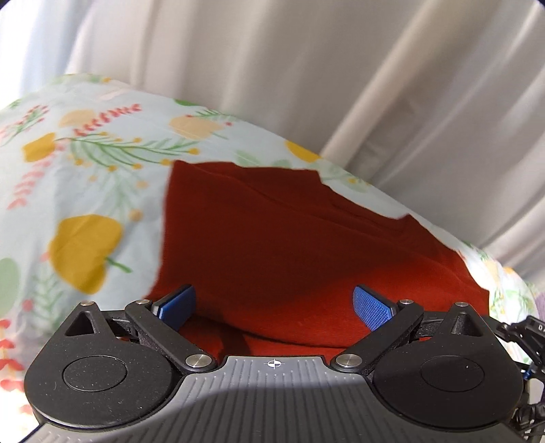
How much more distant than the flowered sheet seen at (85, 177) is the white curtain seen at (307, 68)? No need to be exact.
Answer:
11 centimetres
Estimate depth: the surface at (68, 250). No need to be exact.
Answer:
16 centimetres
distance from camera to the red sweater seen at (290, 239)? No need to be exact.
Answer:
25 centimetres
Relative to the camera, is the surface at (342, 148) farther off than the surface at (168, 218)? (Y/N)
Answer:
Y
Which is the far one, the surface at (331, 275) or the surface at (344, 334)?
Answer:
The surface at (331, 275)
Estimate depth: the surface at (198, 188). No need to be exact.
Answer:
25 centimetres
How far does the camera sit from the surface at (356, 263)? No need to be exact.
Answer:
26 centimetres
